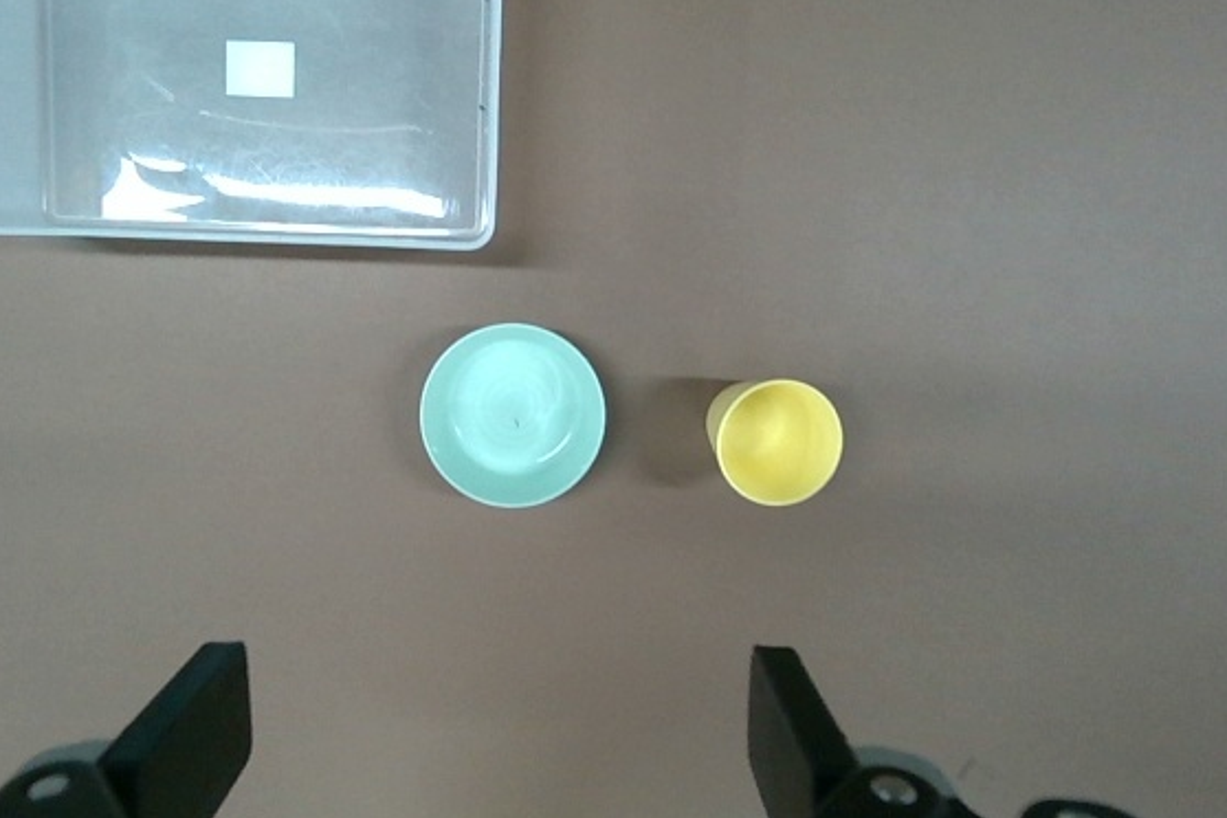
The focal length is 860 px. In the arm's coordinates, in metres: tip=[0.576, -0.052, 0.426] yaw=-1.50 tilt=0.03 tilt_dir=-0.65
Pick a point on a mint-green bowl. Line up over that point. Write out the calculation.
Mint-green bowl: at (513, 399)
Spot straight below the gripper: (526, 424)
Offset right in the picture ≈ -0.008 m
Offset up in the picture ≈ 0.018 m
Picture right, in the arm's axes = (cos(yaw), sin(yaw)) = (cos(-1.50), sin(-1.50)) = (0.071, -0.997)
Picture up, in the arm's axes = (-sin(yaw), cos(yaw)) = (0.997, 0.071)
Move = offset right × picture right + offset up × picture up = -0.008 × (0.071, -0.997) + 0.018 × (0.997, 0.071) = (0.017, 0.009) m
Target = tip + move = (0.576, -0.052) + (0.017, 0.009) = (0.593, -0.043) m
Length of the move = √(0.017² + 0.009²) = 0.019 m
Lined up before moving (within 0.02 m)? 0.019 < 0.02, so yes
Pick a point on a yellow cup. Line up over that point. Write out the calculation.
Yellow cup: at (772, 429)
Spot straight below the gripper: (526, 424)
Offset right in the picture ≈ 0.169 m
Offset up in the picture ≈ -0.007 m
Picture right, in the arm's axes = (cos(yaw), sin(yaw)) = (cos(-1.50), sin(-1.50)) = (0.071, -0.997)
Picture up, in the arm's axes = (-sin(yaw), cos(yaw)) = (0.997, 0.071)
Move = offset right × picture right + offset up × picture up = 0.169 × (0.071, -0.997) + (-0.007) × (0.997, 0.071) = (0.005, -0.169) m
Target = tip + move = (0.576, -0.052) + (0.005, -0.169) = (0.581, -0.221) m
Length of the move = √(0.005² + (-0.169)²) = 0.169 m
Lined up before moving (within 0.02 m)? 0.169 ≥ 0.02, so no
